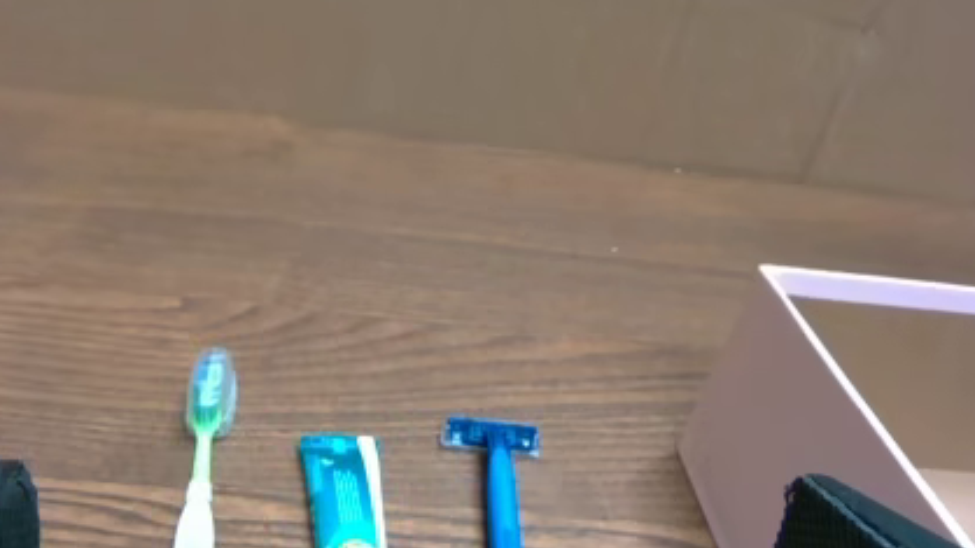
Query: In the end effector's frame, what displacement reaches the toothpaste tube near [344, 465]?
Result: Go 3 centimetres to the left, 14 centimetres down and 16 centimetres forward.
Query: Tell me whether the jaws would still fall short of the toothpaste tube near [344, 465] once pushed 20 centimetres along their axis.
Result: no
